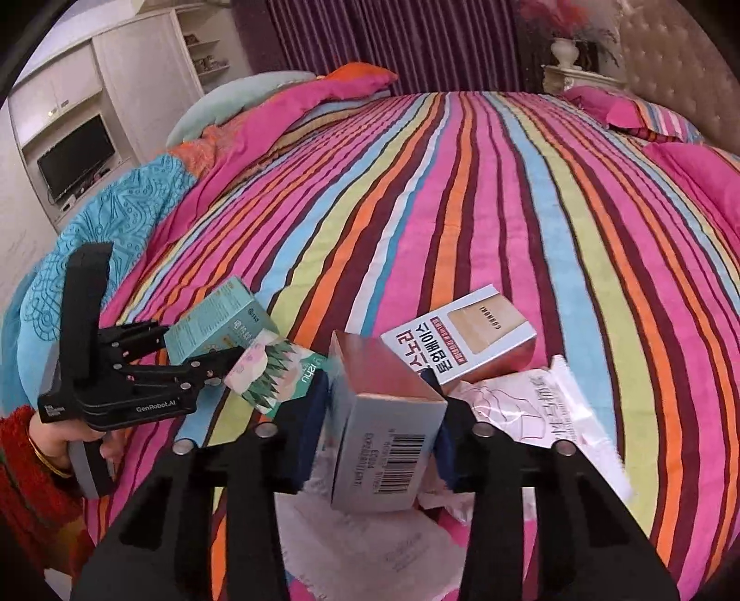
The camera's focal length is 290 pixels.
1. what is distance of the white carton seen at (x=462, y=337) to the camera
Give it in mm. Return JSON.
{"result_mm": 146}
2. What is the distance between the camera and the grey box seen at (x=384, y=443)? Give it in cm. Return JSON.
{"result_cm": 8}
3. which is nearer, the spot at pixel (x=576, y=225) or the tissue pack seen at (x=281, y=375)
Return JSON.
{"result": "tissue pack seen at (x=281, y=375)"}
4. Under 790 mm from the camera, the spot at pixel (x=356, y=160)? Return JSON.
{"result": true}
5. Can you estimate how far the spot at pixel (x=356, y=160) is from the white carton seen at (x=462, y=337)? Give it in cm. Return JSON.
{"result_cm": 41}
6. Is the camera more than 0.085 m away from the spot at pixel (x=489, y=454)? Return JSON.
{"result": false}
